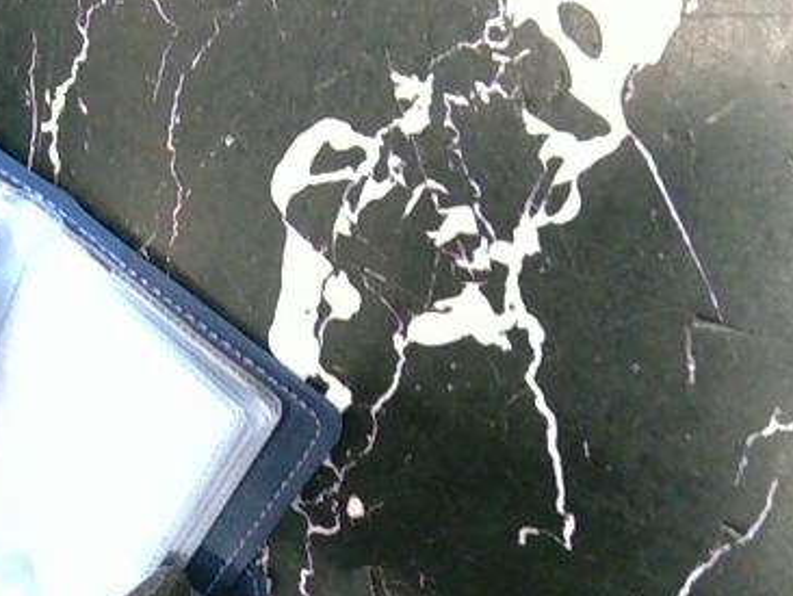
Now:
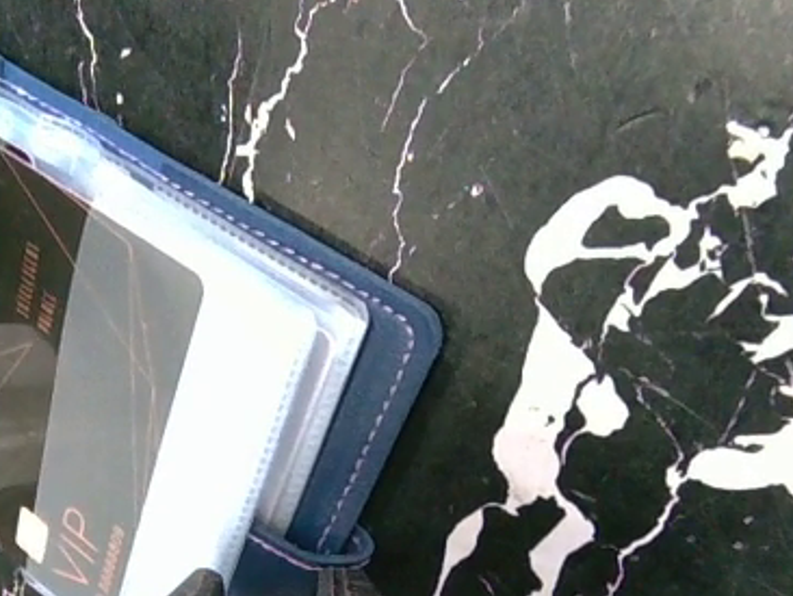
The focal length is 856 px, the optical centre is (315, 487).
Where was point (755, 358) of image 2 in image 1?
[437, 242]
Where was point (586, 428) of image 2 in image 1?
[333, 314]
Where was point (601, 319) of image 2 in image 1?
[330, 228]
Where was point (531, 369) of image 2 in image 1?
[288, 274]
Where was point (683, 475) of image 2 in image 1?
[405, 339]
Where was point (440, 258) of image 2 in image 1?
[210, 197]
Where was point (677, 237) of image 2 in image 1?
[372, 160]
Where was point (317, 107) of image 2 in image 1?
[102, 86]
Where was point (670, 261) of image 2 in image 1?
[370, 178]
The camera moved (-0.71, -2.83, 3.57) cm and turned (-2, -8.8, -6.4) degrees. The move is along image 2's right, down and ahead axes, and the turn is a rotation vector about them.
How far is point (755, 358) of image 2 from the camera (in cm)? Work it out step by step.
Match in image 1: (437, 242)
Lens distortion: small
Corrected for the turn = (437, 242) rotated by (2, 8.8, 6.4) degrees = (607, 223)
Shift in x = 607 − 755 = -148 px
Pixels from centre = 607 − 315 = 292 px
Depth = (focal length × move right − pixels from centre × move ahead) / shift = (856 × (-0.71) − 292 × 3.57) / (-148) = (-607.76 − 1042.44) / (-148) = -1650.2 / (-148) = 11.2 cm
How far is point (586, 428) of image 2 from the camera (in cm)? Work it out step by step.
Match in image 1: (333, 314)
Lens distortion: small
Corrected for the turn = (333, 314) rotated by (2, 8.8, 6.4) degrees = (488, 290)
Shift in y = 290 − 428 = -138 px
Pixels from centre = 290 − 487 = -197 px
Depth = (focal length × move down − pixels from centre × move ahead) / shift = (856 × (-2.83) − (-197) × 3.57) / (-138) = (-2422.48 − (-703.29)) / (-138) = -1719.19 / (-138) = 12.5 cm
